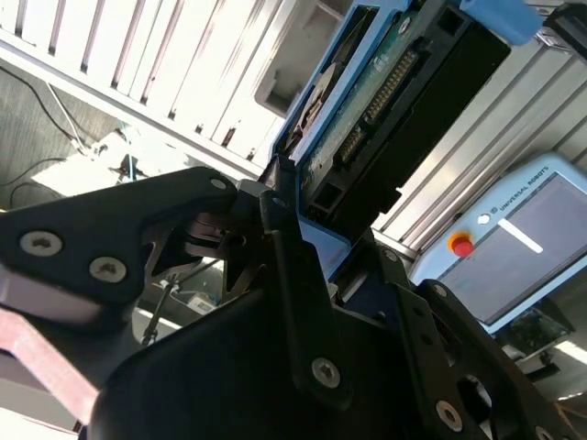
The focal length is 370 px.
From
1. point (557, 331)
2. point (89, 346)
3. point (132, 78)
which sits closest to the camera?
point (89, 346)

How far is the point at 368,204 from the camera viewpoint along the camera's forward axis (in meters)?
0.13

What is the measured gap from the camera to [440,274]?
58.7 centimetres

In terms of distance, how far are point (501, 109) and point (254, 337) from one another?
0.53m

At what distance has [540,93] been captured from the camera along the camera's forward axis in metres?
0.47

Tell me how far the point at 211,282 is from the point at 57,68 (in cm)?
136.7

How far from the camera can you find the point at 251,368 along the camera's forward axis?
0.220ft

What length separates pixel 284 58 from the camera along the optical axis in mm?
444

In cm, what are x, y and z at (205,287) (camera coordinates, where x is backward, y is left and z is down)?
(-174.7, 41.2, 33.1)

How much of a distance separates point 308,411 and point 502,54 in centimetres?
10.7

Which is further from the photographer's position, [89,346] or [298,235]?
[298,235]

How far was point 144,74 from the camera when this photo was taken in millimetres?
467

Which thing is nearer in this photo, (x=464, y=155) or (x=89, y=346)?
(x=89, y=346)

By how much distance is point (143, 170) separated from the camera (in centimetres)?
146.0

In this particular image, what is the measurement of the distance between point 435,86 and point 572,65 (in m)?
0.48

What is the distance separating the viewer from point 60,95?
51.70 inches

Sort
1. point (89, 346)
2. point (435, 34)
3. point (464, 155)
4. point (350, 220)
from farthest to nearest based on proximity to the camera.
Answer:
point (464, 155) > point (350, 220) > point (435, 34) > point (89, 346)

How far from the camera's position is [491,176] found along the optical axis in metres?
0.53

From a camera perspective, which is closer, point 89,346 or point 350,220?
point 89,346

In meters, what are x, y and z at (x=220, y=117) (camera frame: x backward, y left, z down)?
(-0.496, 0.097, -0.137)

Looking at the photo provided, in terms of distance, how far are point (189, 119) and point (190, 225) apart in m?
0.43

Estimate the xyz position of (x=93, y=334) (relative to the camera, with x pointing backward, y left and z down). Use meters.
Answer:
(-0.065, 0.036, 0.021)

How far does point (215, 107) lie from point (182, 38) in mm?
91
